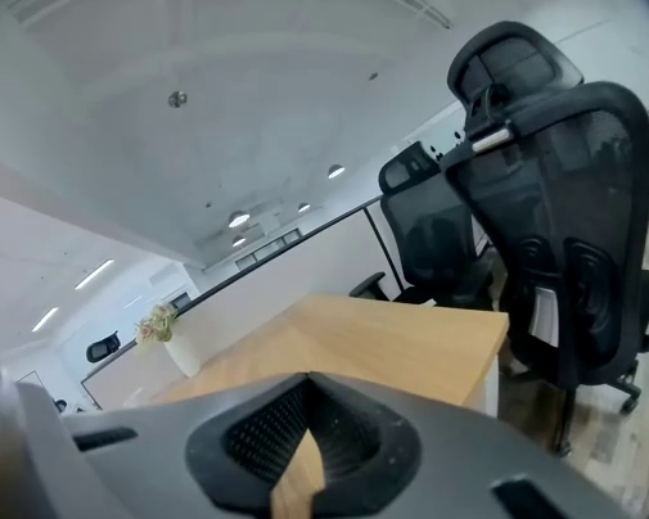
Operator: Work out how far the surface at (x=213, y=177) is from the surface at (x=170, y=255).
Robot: 1.79 meters.
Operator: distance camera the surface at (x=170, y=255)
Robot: 3.14 meters.
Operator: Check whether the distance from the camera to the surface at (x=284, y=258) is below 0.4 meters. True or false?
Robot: False.
